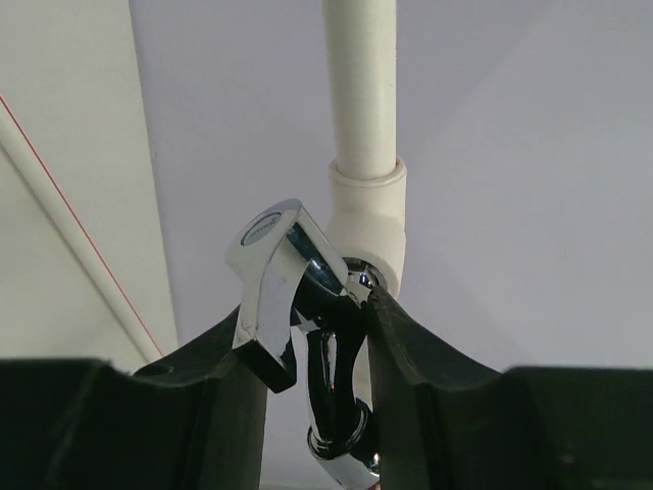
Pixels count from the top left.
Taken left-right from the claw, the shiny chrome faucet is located 0.5 centimeters to the left.
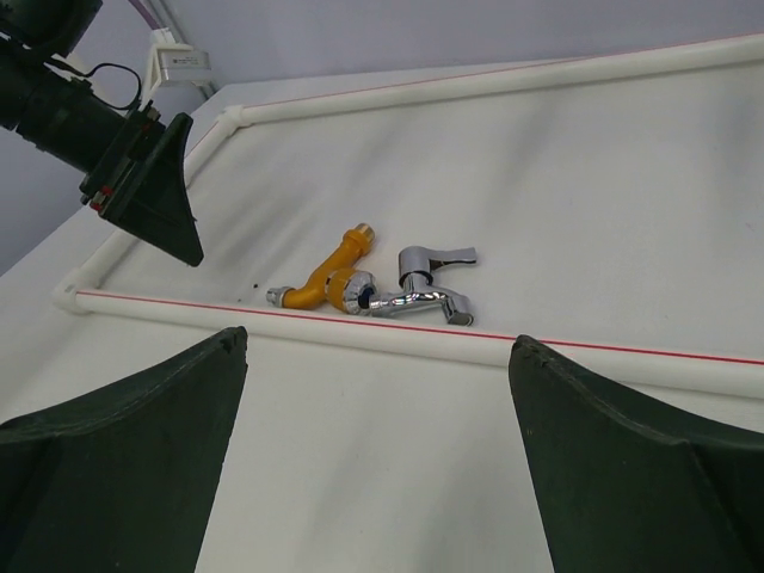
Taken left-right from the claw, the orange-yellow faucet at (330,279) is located 4.3 centimeters to the left.
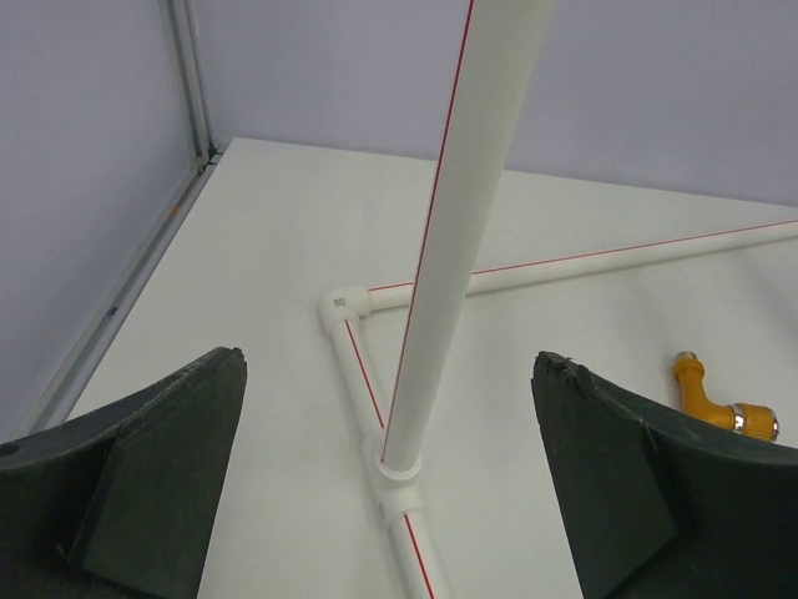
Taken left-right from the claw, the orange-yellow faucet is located 30.9 centimeters to the right.
